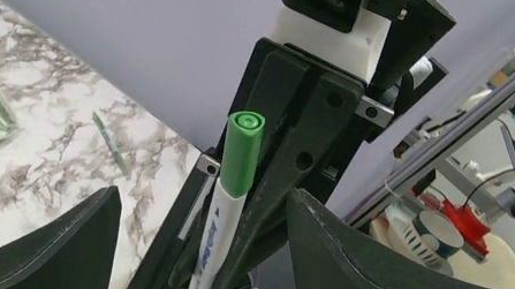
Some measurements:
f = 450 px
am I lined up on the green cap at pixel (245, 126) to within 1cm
No

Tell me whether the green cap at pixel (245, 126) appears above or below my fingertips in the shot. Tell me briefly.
The green cap at pixel (245, 126) appears above the fingertips in the shot.

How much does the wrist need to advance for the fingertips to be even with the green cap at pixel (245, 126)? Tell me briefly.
1.7cm.

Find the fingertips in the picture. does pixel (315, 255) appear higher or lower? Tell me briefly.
Pixel (315, 255) is lower in the picture.

